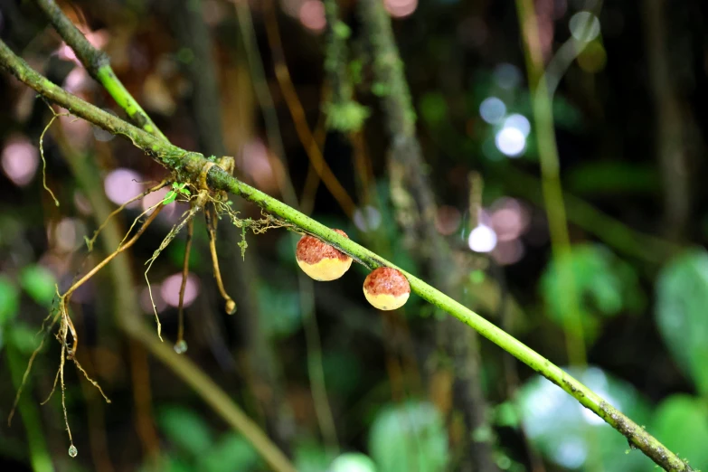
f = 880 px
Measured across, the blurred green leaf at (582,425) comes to 51 mm.
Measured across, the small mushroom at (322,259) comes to 15 mm.
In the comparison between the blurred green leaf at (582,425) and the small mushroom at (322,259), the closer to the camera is the small mushroom.
